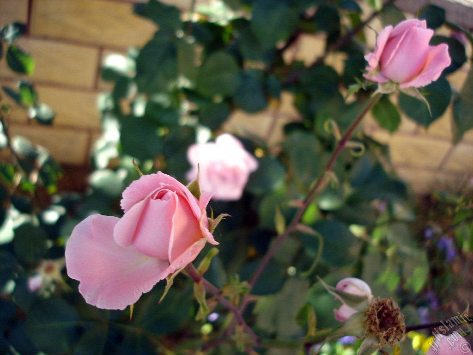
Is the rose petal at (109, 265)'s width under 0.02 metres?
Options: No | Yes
No
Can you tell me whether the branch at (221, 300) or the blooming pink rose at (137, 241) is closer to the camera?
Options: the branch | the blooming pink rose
the blooming pink rose
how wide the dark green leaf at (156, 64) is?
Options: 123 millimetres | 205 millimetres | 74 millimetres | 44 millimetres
44 millimetres
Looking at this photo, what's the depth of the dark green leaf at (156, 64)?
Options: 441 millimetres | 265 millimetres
441 millimetres
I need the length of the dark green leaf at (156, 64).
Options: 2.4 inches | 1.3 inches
2.4 inches
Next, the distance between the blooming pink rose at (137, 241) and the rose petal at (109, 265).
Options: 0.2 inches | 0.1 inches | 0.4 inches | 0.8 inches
0.8 inches
